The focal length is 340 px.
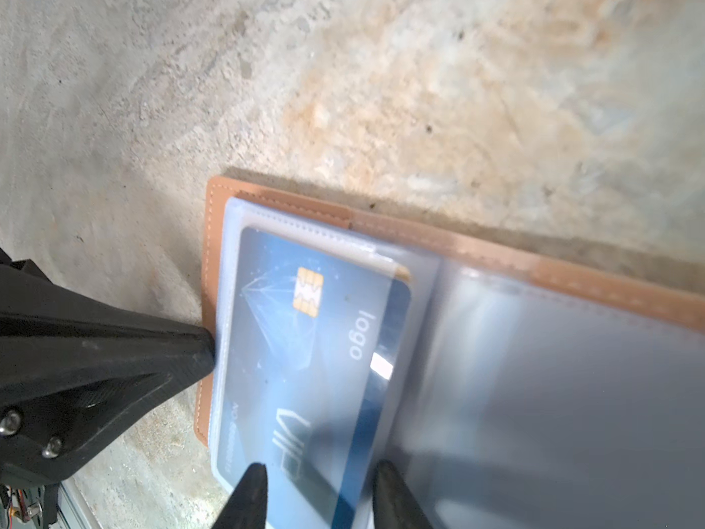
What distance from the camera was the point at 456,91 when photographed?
0.082 metres

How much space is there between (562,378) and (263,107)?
0.104 m

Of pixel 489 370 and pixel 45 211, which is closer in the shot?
pixel 489 370

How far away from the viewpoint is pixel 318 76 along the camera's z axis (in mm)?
98

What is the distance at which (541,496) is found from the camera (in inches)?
2.75

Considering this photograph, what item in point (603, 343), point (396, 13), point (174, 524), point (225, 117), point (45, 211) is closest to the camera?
point (603, 343)

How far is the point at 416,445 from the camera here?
8.2cm

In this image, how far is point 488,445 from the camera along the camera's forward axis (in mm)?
74

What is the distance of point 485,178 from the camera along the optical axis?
80mm

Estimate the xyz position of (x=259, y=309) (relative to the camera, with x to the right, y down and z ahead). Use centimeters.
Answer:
(-2.8, 1.3, 9.8)

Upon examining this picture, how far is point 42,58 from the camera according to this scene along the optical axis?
18.6cm

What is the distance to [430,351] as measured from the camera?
8.0 cm

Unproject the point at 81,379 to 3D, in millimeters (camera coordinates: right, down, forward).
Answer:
(-83, 33, 93)

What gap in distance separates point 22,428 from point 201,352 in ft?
0.194

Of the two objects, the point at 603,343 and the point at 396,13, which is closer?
the point at 603,343

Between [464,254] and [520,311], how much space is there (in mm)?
15

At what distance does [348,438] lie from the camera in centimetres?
8.4

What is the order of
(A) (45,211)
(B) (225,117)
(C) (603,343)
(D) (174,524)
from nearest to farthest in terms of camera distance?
1. (C) (603,343)
2. (B) (225,117)
3. (D) (174,524)
4. (A) (45,211)

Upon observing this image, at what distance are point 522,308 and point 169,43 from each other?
148mm

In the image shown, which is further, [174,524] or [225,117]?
[174,524]

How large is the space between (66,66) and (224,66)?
130mm

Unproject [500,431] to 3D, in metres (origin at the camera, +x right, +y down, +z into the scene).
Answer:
(0.031, 0.033, 0.073)
